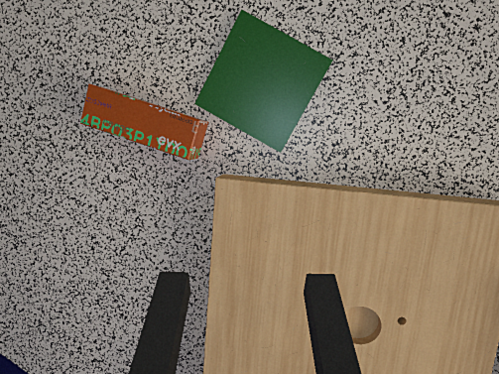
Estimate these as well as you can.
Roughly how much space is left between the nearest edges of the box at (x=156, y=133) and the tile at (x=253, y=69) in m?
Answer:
0.005
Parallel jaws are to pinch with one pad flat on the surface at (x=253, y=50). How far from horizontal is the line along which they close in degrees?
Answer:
90
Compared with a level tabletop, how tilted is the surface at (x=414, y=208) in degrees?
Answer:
0
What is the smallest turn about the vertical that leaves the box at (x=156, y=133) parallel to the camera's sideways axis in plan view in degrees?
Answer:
18
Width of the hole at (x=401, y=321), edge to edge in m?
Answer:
0.005
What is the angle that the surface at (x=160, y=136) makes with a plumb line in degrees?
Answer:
90
